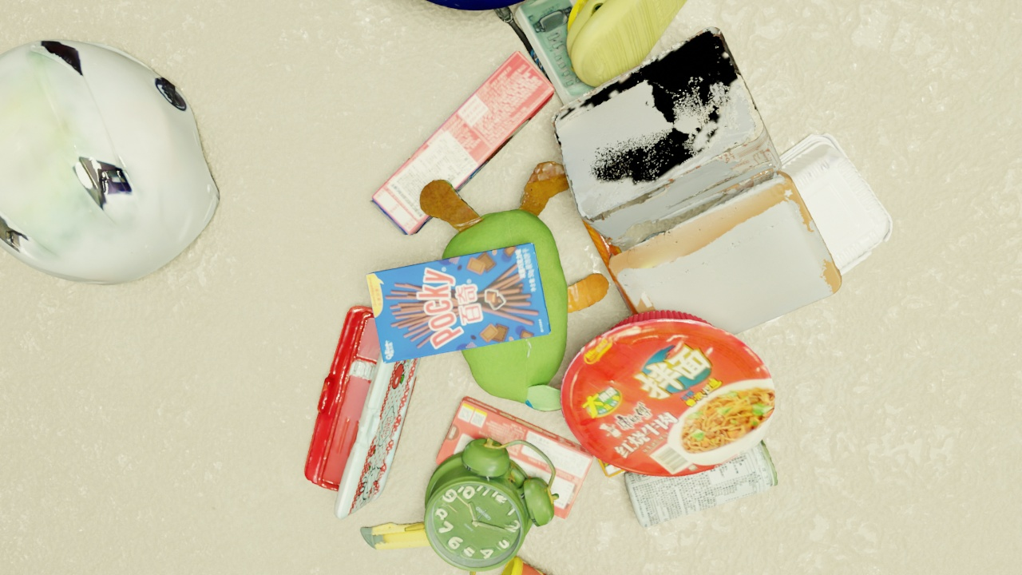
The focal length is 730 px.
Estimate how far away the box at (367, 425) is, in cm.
74.2
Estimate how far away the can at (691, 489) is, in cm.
75.7
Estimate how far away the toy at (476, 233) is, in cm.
72.9
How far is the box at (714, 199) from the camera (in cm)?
66.9
